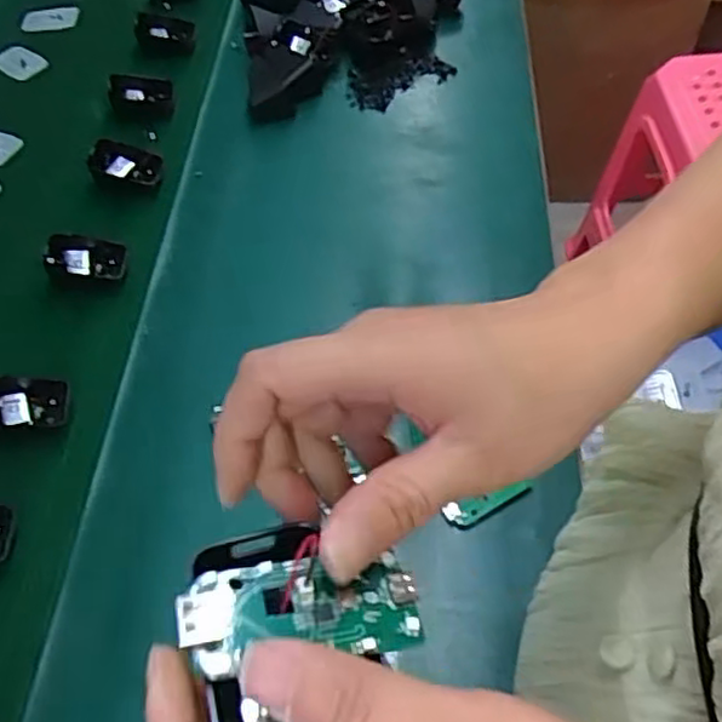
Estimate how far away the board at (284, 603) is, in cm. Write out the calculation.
Edge pixels: (175, 620), (413, 582)
True size: about 6.5 cm
Apparent size = sqrt((413 - 175)^2 + (620 - 582)^2) = 241 px
Focal length: about 770 px
Distance = focal length * true size / apparent size = 770 * 6.5 / 241 = 20.8 cm
